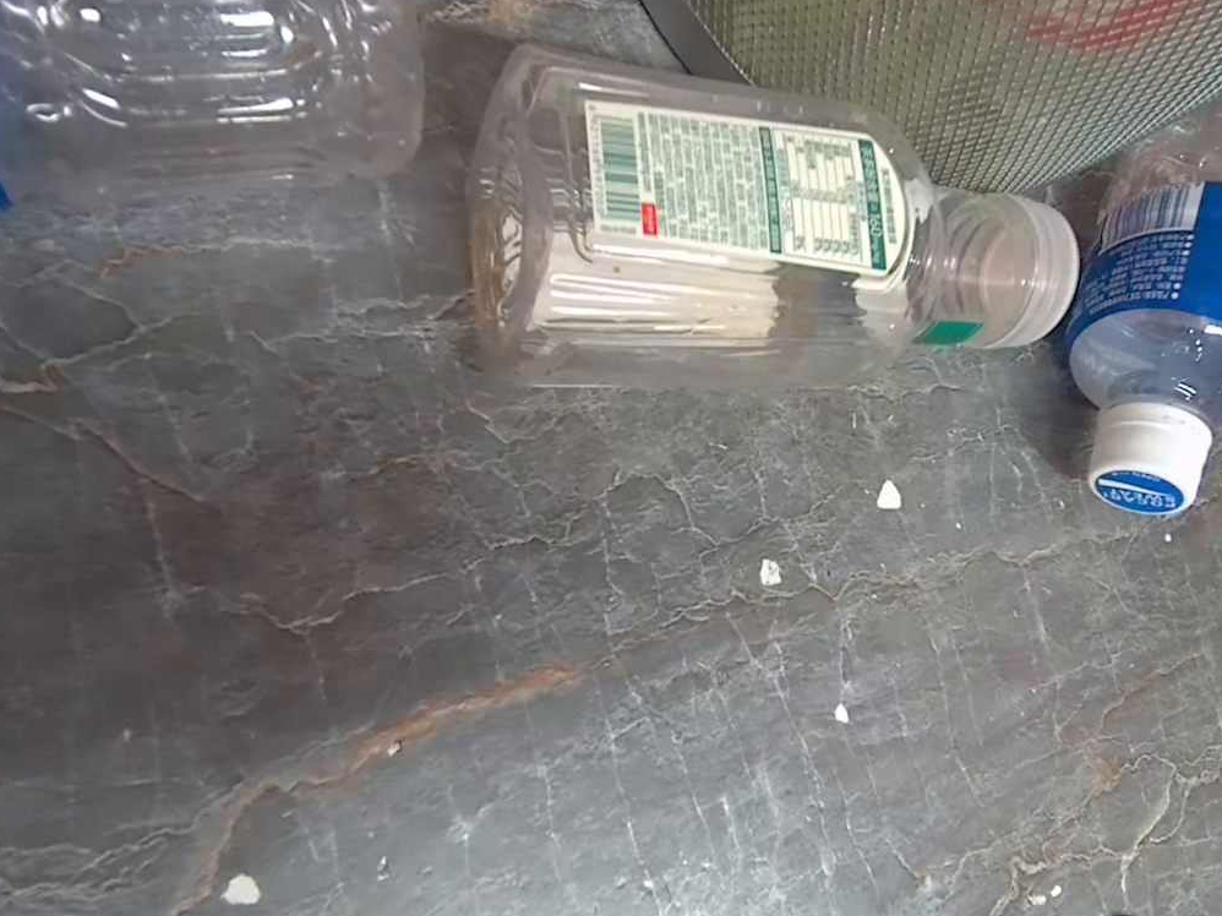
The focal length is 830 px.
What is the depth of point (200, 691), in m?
0.17
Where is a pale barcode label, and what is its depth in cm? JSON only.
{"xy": [1160, 210], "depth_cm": 25.7}
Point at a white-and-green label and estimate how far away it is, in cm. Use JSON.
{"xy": [710, 184], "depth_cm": 17.1}
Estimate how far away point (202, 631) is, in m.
0.18
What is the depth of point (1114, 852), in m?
0.27
